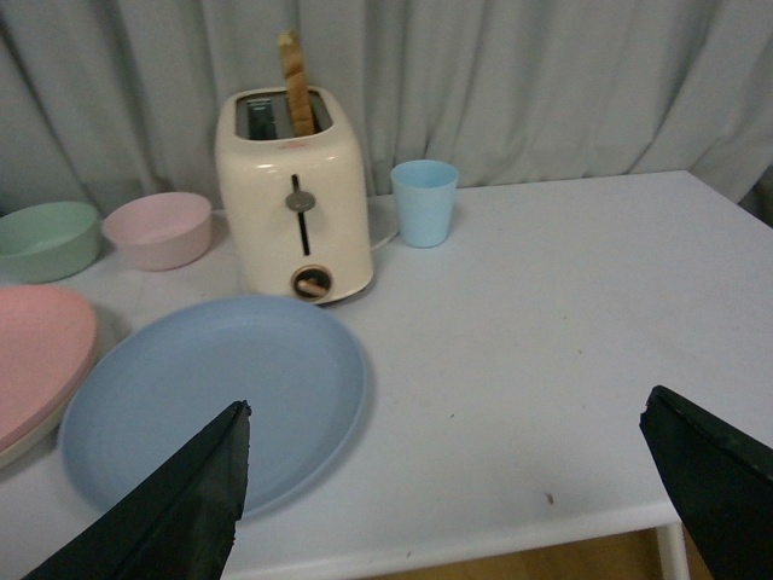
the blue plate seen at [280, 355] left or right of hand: left
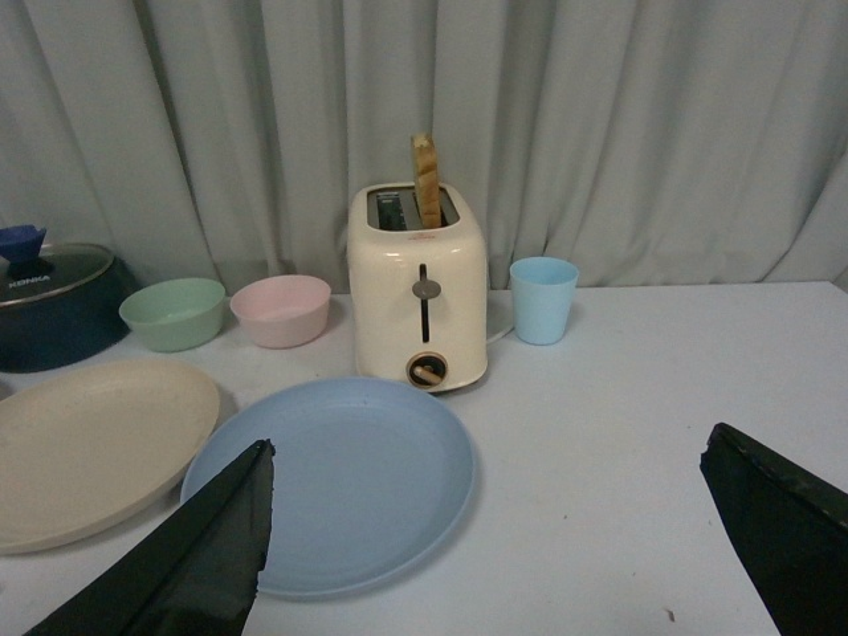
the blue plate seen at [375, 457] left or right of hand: left
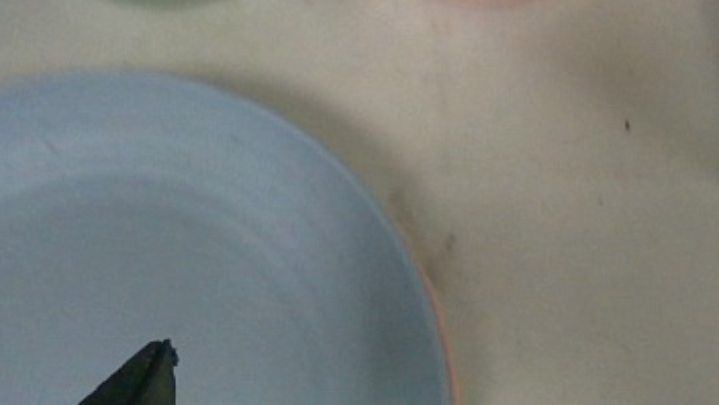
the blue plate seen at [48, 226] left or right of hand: left
